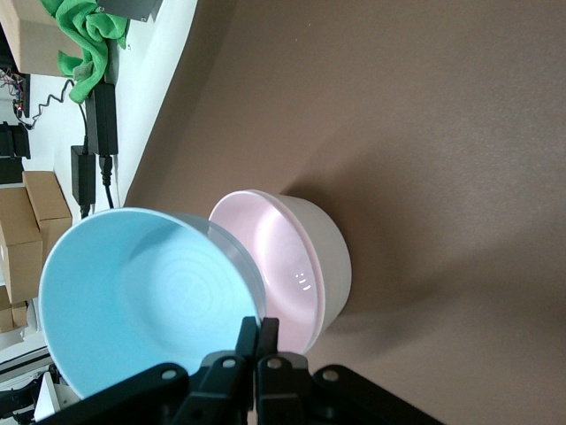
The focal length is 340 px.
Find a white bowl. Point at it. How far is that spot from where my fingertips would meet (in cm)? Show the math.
Where the fingertips would meet: pixel (262, 338), depth ≈ 16.4 cm
White bowl: pixel (329, 258), depth ≈ 21.0 cm
Forward = object depth − fingertip depth = 21.0 − 16.4 = 4.6 cm
Right of the fingertips ≈ 3.8 cm
Down from the fingertips ≈ -3.3 cm
Distance = √(forward² + right² + down²) = √(4.6² + 3.8² + (-3.3)²) = 6.8 cm
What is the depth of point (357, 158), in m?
0.225
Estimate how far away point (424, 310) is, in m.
0.206
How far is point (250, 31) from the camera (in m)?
0.281
